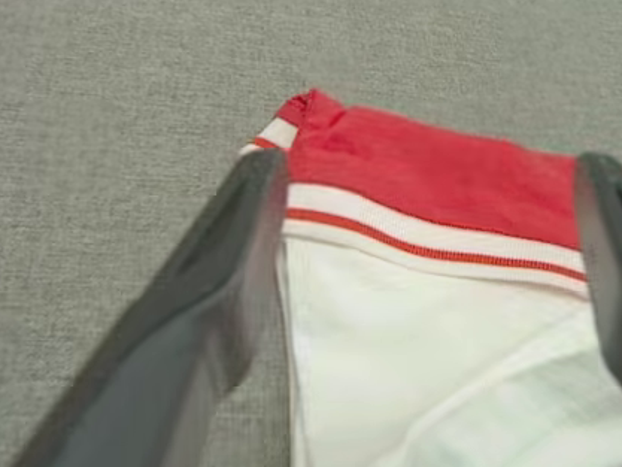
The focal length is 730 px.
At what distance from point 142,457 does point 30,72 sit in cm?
20.4

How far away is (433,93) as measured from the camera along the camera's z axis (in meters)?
0.28

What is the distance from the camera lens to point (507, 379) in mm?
178

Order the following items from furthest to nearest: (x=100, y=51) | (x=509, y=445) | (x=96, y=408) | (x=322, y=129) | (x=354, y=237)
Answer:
1. (x=100, y=51)
2. (x=322, y=129)
3. (x=354, y=237)
4. (x=509, y=445)
5. (x=96, y=408)

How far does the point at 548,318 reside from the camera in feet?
0.67

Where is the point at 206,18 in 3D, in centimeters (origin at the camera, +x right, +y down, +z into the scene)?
(-4.0, -8.3, 27.8)

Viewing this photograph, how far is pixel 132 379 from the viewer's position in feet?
0.25

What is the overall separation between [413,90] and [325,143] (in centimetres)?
6.6

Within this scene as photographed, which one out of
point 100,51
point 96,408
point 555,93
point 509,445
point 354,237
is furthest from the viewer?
point 555,93

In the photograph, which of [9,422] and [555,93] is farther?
[555,93]

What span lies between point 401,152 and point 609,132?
0.368 feet

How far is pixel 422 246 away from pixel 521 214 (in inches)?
1.44

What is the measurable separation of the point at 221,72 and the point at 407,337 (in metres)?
0.12

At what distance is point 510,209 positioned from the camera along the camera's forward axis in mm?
226

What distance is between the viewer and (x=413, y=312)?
203mm

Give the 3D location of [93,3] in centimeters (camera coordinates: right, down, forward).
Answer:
(-8.0, -8.5, 27.1)

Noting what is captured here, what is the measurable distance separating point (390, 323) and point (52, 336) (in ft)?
0.28

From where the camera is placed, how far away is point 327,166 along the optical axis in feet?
0.72

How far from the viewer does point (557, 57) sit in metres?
0.31

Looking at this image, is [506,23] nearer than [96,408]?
No

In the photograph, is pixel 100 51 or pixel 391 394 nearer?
pixel 391 394

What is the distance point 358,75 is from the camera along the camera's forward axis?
27.6 cm

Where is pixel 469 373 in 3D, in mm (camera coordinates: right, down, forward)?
(42, 37, 194)
